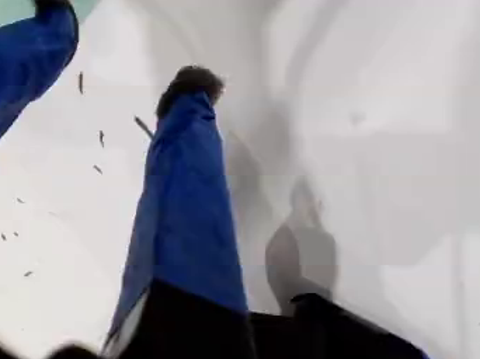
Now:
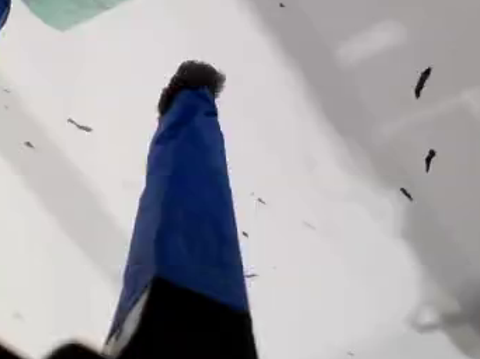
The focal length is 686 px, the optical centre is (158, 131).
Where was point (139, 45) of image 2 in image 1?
out of view
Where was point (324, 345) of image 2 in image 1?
[60, 290]
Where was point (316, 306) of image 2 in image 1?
[45, 250]
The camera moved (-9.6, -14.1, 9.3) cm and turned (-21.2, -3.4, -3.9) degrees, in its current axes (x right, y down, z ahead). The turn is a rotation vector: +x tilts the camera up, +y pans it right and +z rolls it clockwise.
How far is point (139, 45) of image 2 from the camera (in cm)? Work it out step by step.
Same point in image 1: out of view, so can't triangulate
Depth by eye ≈ 21.1 cm
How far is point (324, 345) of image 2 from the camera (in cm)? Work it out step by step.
Same point in image 1: (60, 290)
Lens distortion: small
Without the rotation = (60, 290) rotated by (21.2, 3.4, 3.9) degrees = (101, 27)
Disparity in y = 27 - 345 = -318 px
Pixels from centre = 27 - 131 = -104 px
Depth = (focal length * move down - pixels from centre * move ahead) / disparity = (686 * (-14.1) - (-104) * 9.3) / (-318) = (-9672.6 - (-967.2)) / (-318) = -8705.4 / (-318) = 27.4 cm
